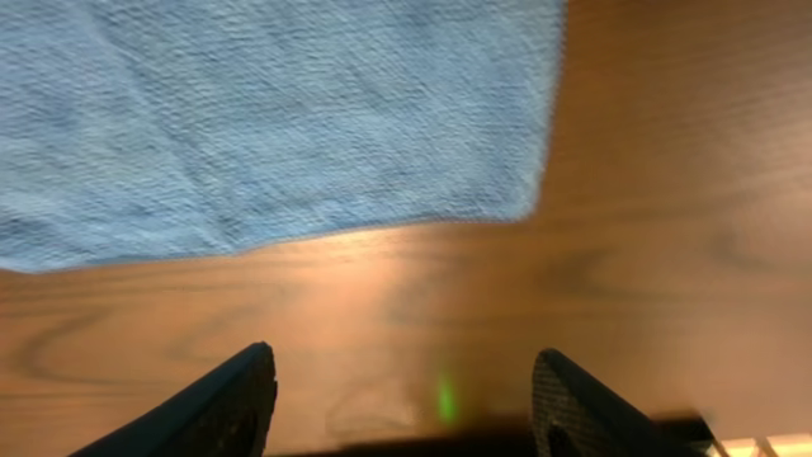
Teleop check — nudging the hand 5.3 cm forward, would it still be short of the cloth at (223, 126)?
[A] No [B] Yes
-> B
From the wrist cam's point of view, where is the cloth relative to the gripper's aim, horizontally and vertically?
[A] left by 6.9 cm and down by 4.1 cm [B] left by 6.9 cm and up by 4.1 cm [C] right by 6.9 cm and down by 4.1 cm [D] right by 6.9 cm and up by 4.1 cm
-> B
